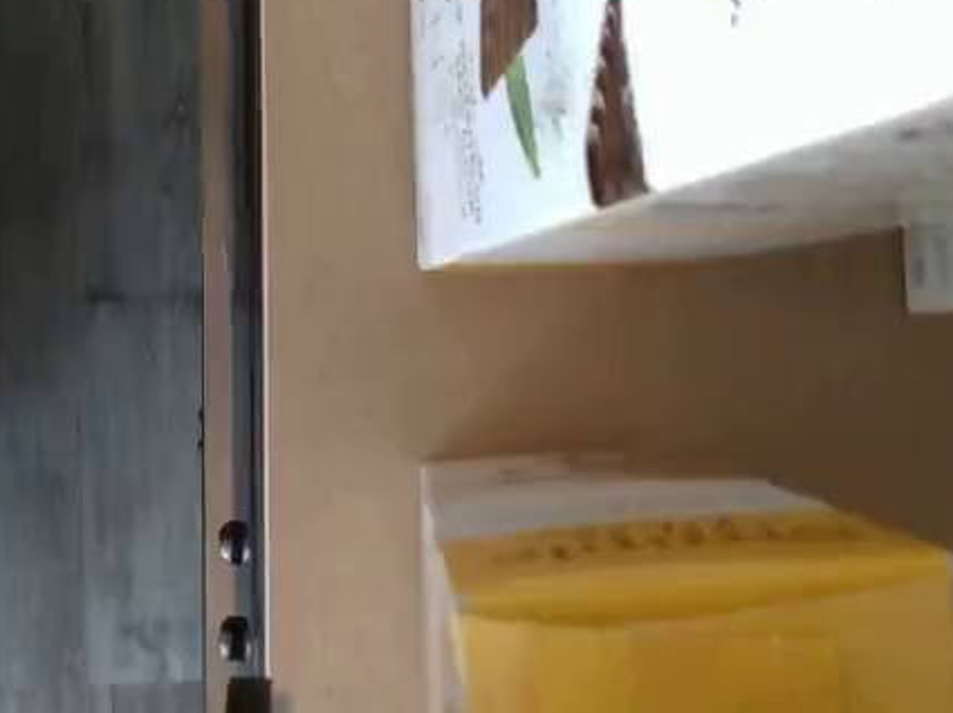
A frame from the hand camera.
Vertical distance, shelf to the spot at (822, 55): 167 millimetres
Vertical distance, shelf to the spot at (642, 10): 135 millimetres
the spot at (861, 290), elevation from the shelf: 0 millimetres
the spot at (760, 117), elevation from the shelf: 156 millimetres
